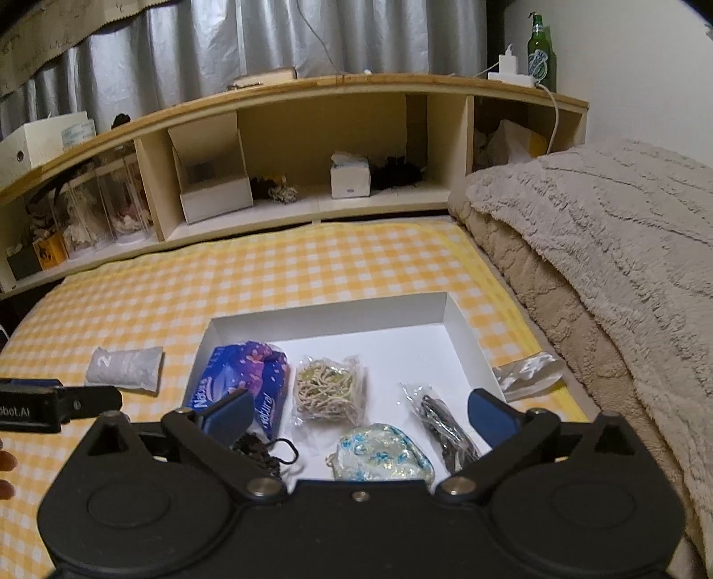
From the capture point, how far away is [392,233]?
0.622 m

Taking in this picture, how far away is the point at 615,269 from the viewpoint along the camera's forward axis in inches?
11.93

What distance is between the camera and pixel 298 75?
0.714 metres

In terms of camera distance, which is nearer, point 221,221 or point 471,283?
point 471,283

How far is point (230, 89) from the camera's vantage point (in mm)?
553

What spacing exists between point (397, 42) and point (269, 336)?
0.847 m

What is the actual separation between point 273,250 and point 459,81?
0.502 m

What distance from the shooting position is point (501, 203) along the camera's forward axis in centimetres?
47.0

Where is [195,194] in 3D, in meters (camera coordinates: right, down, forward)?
(-0.387, -0.264, 0.659)

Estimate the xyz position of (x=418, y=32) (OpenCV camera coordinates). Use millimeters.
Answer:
(149, -762, 667)

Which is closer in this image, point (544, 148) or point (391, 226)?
point (391, 226)

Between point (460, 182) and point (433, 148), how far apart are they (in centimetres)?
24.1

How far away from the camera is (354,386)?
31.9cm

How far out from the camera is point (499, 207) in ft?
1.558

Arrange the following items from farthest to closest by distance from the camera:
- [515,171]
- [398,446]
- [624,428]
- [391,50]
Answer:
[391,50], [515,171], [398,446], [624,428]

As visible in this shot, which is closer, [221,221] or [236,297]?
[236,297]

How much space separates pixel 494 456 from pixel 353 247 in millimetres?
545

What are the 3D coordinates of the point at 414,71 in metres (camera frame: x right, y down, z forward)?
(0.139, -0.659, 0.739)

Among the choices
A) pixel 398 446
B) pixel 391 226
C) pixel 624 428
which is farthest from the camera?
pixel 391 226

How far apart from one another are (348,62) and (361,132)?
22.7cm

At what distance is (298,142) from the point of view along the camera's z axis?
2.541 ft

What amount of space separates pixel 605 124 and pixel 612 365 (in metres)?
0.624

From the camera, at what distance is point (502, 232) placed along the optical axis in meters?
0.490
